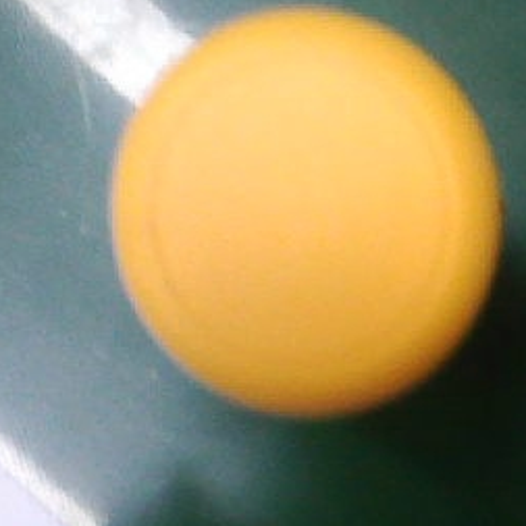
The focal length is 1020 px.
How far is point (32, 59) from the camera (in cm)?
17.3
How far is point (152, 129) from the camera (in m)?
0.09
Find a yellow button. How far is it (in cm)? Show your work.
Location: (306, 211)
Edge pixels: (168, 74), (448, 353)
Apparent size = √((448 − 168)² + (353 − 74)²) = 395 px
Actual size ≈ 3.4 cm
Distance from the camera = focal length × actual size ÷ apparent size = 1020 × 3.4 ÷ 395 = 8.8 cm
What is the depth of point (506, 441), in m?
0.17
